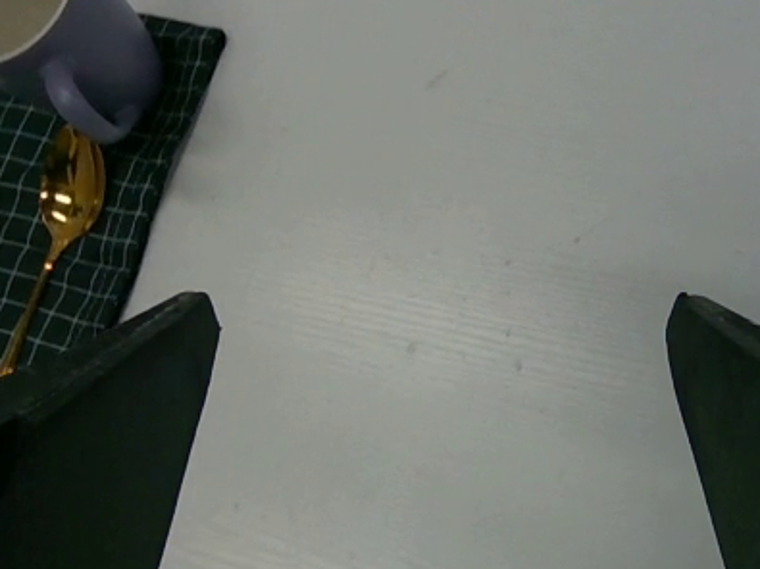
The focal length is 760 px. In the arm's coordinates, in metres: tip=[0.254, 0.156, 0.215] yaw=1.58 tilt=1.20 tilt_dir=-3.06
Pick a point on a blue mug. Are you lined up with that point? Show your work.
Blue mug: at (25, 12)
Going straight down, the gripper lands at: (533, 400)
Error right in the picture ≈ -0.256 m
Error up in the picture ≈ 0.200 m
Picture right, in the arm's axes = (cos(yaw), sin(yaw)) = (cos(1.58), sin(1.58)) = (-0.009, 1.000)
Picture up, in the arm's axes = (-sin(yaw), cos(yaw)) = (-1.000, -0.009)
Move = error right × picture right + error up × picture up = -0.256 × (-0.009, 1.000) + 0.200 × (-1.000, -0.009) = (-0.198, -0.258) m
New position = tip + move = (0.254, 0.156) + (-0.198, -0.258) = (0.056, -0.102) m
Distance to move = √((-0.198)² + (-0.258)²) = 0.325 m
Lined up (within 0.02 m)? 0.325 ≥ 0.02, so no
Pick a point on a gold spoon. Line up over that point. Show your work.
Gold spoon: at (72, 181)
Going straight down, the gripper lands at: (533, 400)
Error right in the picture ≈ -0.249 m
Error up in the picture ≈ 0.120 m
Picture right, in the arm's axes = (cos(yaw), sin(yaw)) = (cos(1.58), sin(1.58)) = (-0.009, 1.000)
Picture up, in the arm's axes = (-sin(yaw), cos(yaw)) = (-1.000, -0.009)
Move = error right × picture right + error up × picture up = -0.249 × (-0.009, 1.000) + 0.120 × (-1.000, -0.009) = (-0.118, -0.250) m
New position = tip + move = (0.254, 0.156) + (-0.118, -0.250) = (0.136, -0.094) m
Distance to move = √((-0.118)² + (-0.250)²) = 0.276 m
Lined up already (within 0.02 m)? 0.276 ≥ 0.02, so no
